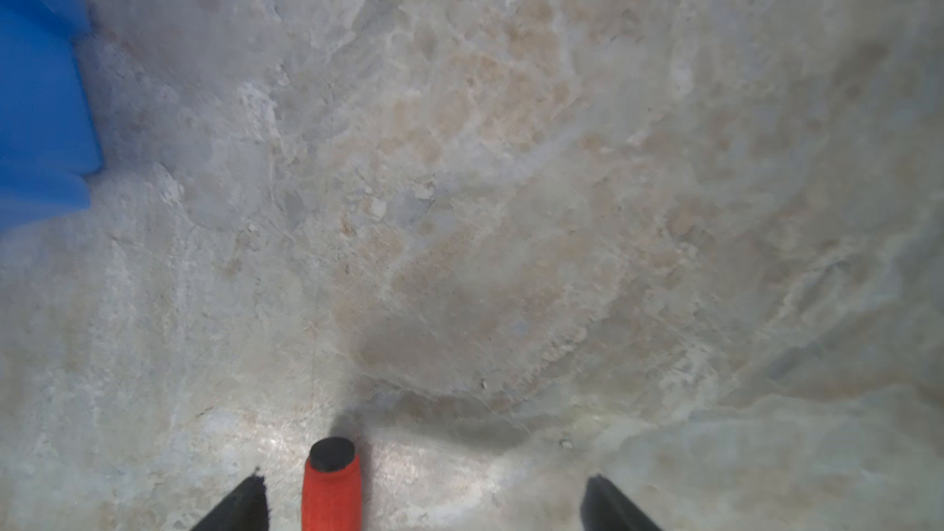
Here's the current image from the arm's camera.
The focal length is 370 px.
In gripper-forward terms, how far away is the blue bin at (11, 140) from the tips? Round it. 4 cm
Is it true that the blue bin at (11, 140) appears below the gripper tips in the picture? No
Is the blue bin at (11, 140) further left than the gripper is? Yes
